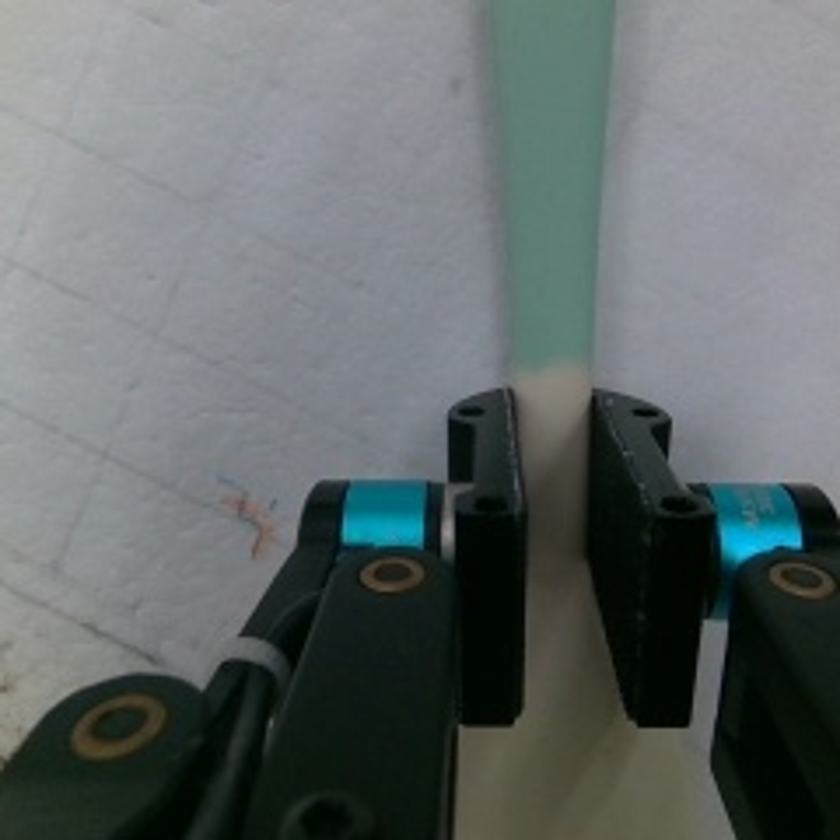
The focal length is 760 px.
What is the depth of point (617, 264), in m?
0.104
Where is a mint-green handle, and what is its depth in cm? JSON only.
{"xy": [547, 218], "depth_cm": 9.9}
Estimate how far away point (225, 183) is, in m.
0.107
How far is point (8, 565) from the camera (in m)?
0.114
